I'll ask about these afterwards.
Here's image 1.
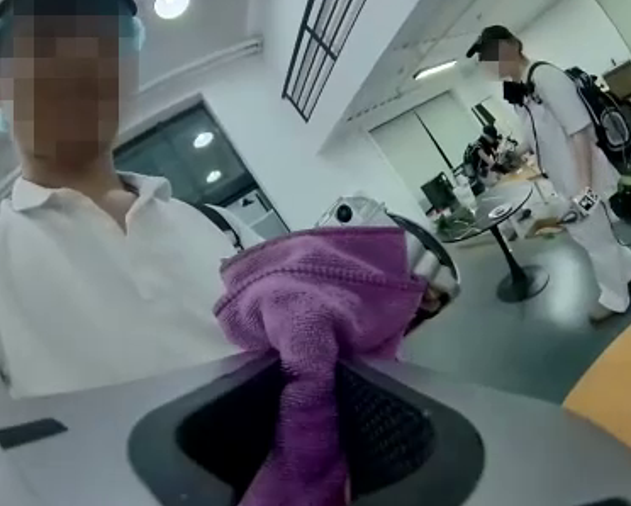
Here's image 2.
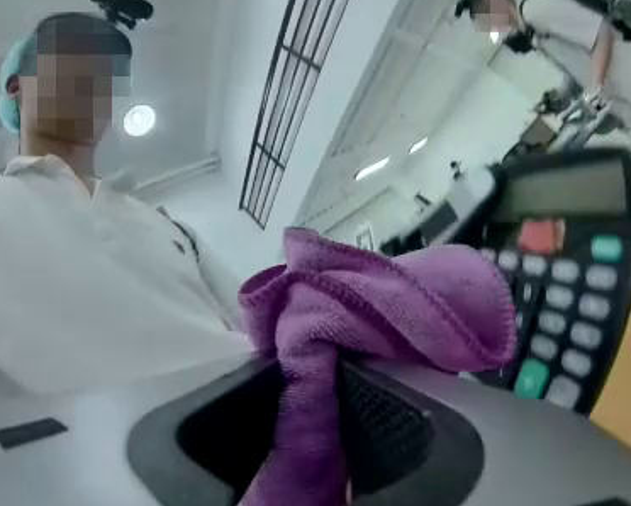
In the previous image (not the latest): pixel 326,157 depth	4.02 m.
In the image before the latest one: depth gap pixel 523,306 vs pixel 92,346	1.26 m.
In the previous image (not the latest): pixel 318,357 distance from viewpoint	0.10 m.
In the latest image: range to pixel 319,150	2.75 m.
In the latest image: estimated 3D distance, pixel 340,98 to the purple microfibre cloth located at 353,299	2.67 m.
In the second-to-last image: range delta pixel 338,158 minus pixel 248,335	3.95 m.
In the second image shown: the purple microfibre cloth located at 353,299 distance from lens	0.10 m.
